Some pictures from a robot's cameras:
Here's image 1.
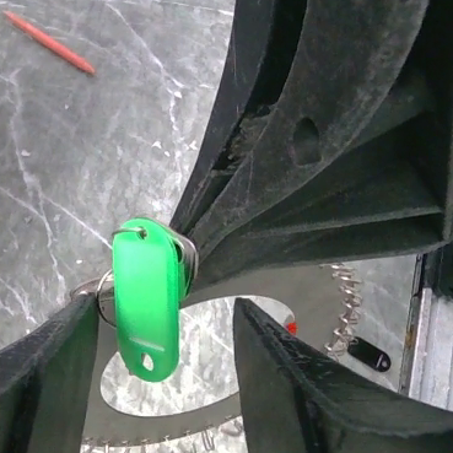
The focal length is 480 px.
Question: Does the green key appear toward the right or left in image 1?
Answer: Left

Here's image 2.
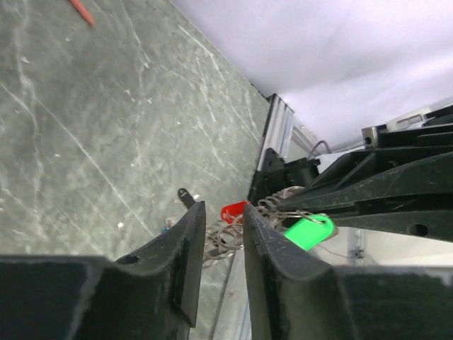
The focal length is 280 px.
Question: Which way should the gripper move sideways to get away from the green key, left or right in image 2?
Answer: Left

